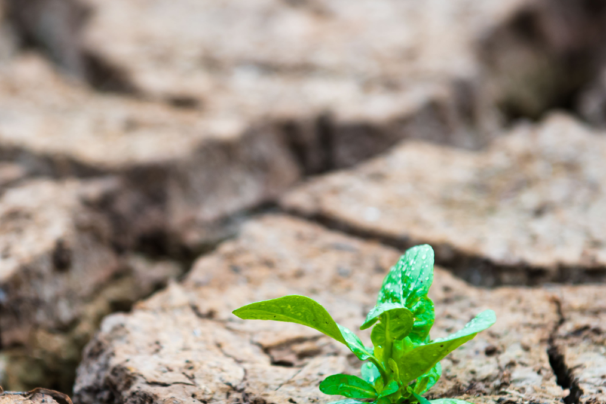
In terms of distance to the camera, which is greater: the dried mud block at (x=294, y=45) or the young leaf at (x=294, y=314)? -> The dried mud block.
